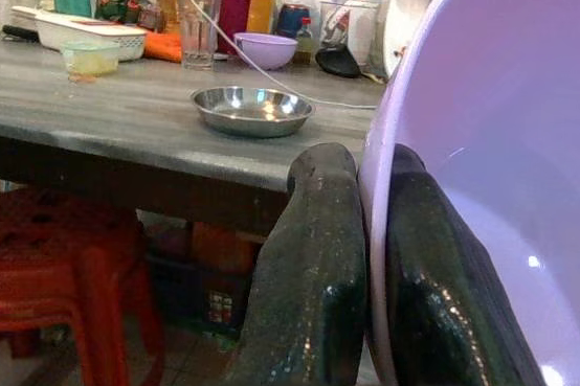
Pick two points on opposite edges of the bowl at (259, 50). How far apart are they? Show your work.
Actual size: about 11.3 cm
Opposite edges: (239, 48), (292, 54)
Size in pixels = sqrt((292 - 239)^2 + (54 - 48)^2) = 53 px
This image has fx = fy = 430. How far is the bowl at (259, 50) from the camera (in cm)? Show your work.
Depth = focal length * actual size / size in pixels = 430 * 11.3 / 53 = 91.7 cm
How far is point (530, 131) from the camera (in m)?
0.13
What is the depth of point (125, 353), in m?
0.78
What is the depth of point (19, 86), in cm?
58.0
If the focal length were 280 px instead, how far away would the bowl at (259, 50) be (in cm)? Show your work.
Depth = focal length * actual size / size in pixels = 280 * 11.3 / 53 = 59.7 cm
